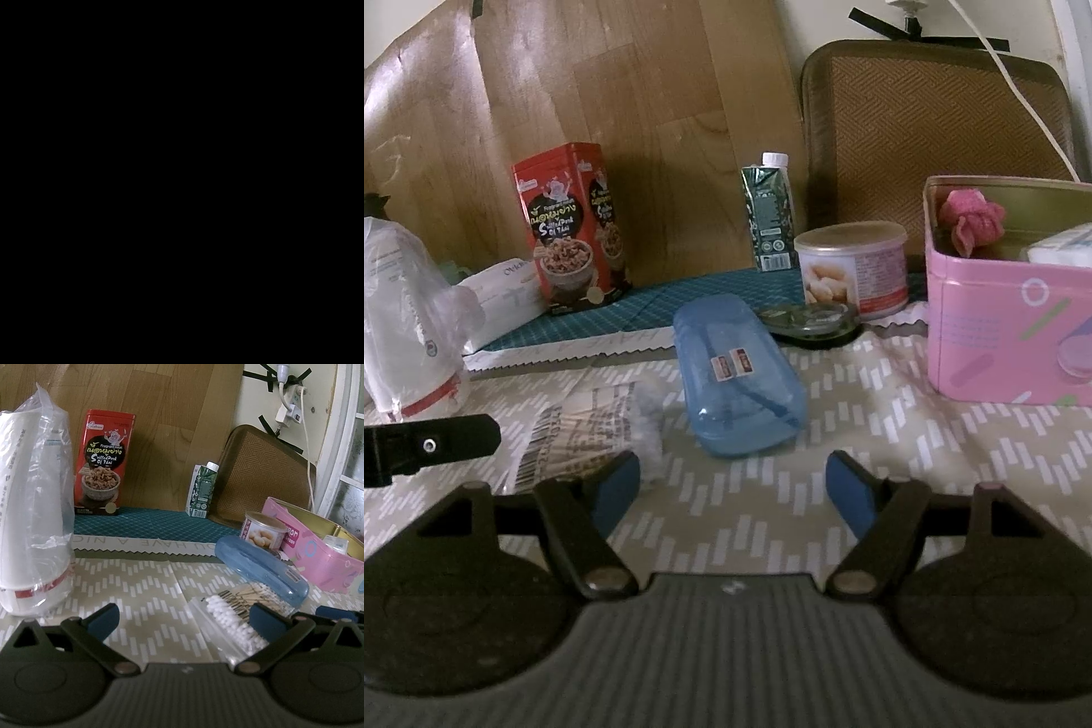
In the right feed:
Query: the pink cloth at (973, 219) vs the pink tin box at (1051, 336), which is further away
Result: It would be the pink cloth.
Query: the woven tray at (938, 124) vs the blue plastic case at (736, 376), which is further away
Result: It would be the woven tray.
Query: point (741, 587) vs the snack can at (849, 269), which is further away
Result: It would be the snack can at (849, 269).
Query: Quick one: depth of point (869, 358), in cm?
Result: It's about 21.5 centimeters away.
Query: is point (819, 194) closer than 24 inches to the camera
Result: yes
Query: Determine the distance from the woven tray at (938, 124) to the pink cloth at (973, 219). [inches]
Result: About 5.8 inches, straight-line.
